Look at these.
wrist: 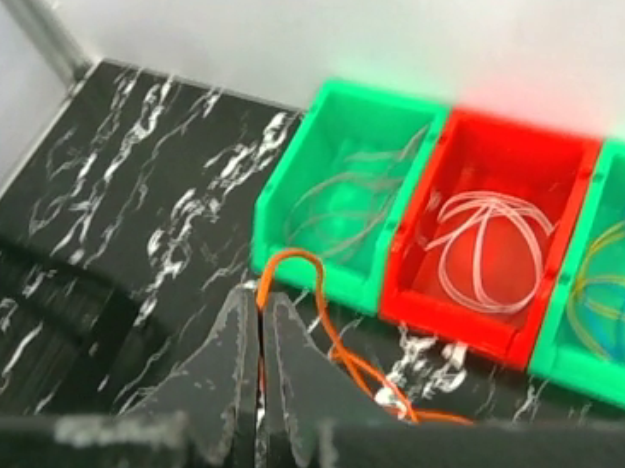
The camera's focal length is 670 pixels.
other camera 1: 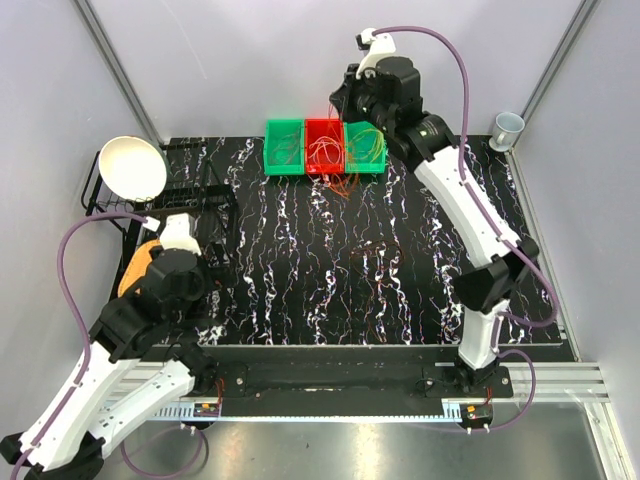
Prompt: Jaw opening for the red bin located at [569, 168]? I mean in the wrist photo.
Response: about 118mm

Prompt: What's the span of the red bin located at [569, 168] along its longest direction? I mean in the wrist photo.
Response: about 184mm

